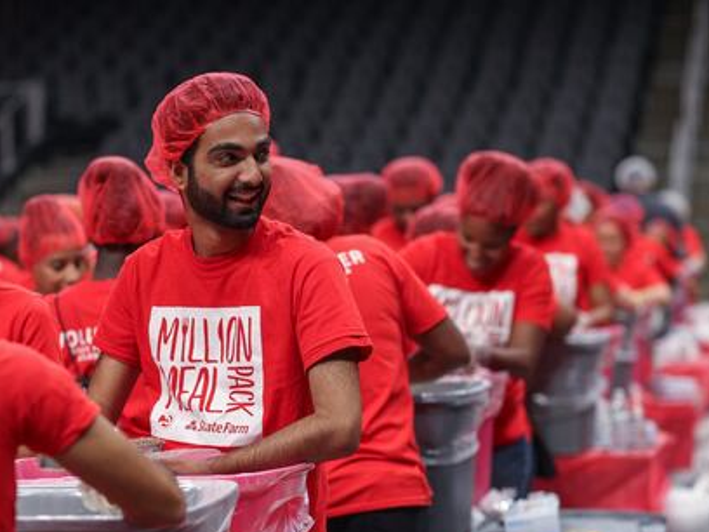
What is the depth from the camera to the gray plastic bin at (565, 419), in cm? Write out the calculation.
Edges: (532, 419), (596, 419)
Actual size across the line of sight ≈ 23.6 cm
Apparent size = 596 - 532 = 64 px
Focal length ≈ 1710 px
Distance = focal length * actual size / apparent size = 1710 * 23.6 / 64 = 630.6 cm
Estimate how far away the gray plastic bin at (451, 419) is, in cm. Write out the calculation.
Edges: (451, 375), (451, 462)
Actual size across the line of sight ≈ 22.9 cm
Apparent size = 462 - 375 = 87 px
Distance = focal length * actual size / apparent size = 1710 * 22.9 / 87 = 450.1 cm
